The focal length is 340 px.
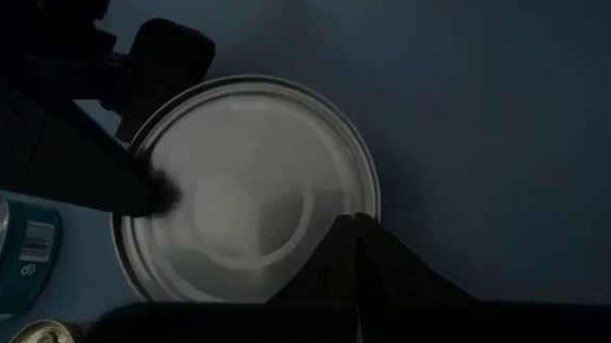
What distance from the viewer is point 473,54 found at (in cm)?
13.8

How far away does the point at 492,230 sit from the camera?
0.377ft

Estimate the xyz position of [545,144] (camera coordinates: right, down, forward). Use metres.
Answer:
(0.083, -0.009, 0.114)

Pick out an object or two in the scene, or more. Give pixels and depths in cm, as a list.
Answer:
- silver lid (247, 187): 12.3 cm

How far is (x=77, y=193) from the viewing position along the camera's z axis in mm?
104

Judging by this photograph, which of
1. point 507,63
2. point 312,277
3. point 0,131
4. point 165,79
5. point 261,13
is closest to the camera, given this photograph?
point 312,277

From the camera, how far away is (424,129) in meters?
0.14

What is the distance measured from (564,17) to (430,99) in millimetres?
56

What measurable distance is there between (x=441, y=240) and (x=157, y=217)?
0.10 metres

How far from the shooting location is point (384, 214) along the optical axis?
0.14 meters

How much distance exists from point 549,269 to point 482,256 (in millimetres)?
19

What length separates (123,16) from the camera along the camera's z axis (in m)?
0.33

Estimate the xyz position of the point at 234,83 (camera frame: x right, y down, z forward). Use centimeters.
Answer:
(-2.6, -3.3, 12.8)

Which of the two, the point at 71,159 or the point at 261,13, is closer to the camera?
the point at 71,159

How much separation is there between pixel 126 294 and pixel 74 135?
0.438ft

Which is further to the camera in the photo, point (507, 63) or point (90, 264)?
point (90, 264)

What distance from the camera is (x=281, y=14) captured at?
20.9 centimetres

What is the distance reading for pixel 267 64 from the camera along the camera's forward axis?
0.659ft
